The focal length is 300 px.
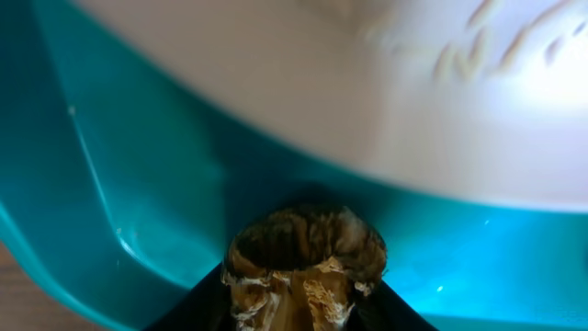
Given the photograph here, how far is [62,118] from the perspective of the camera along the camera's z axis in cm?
6.3

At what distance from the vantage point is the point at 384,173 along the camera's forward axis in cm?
7.3

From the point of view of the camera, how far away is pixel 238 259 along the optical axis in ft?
0.23

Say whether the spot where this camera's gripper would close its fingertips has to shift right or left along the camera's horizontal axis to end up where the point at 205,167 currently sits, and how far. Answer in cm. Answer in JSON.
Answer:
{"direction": "left", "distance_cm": 2.1}

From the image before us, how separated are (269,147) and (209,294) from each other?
0.120 ft

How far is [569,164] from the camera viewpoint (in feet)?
0.23

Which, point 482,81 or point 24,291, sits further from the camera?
point 24,291

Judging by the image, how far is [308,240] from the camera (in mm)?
71

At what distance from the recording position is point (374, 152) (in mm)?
69

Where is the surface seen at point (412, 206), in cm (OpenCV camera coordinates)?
(3.2, 1.1, 7.9)

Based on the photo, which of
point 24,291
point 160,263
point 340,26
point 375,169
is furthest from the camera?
point 24,291

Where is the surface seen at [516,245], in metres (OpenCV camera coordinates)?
(0.066, 0.024, 0.088)

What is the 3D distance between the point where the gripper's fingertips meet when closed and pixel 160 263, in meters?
0.04

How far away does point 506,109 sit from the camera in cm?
6.0

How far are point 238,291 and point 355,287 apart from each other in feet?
0.09

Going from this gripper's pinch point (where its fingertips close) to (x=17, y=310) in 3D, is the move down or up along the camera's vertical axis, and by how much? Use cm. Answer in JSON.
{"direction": "down", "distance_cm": 3.1}

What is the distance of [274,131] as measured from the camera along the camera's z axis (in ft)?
0.22

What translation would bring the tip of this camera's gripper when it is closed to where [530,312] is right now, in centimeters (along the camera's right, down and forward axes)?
(9.0, 2.1, 1.6)

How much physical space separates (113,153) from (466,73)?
79 mm

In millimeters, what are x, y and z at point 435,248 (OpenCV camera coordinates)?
(43, 25, 91)

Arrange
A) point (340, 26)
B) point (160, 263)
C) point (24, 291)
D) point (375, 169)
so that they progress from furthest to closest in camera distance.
point (24, 291)
point (160, 263)
point (375, 169)
point (340, 26)

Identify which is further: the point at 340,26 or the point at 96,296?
the point at 96,296

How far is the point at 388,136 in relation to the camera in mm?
66

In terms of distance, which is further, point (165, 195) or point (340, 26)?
point (165, 195)

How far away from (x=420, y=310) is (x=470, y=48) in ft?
0.33

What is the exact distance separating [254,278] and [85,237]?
50 millimetres

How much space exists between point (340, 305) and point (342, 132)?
39 mm
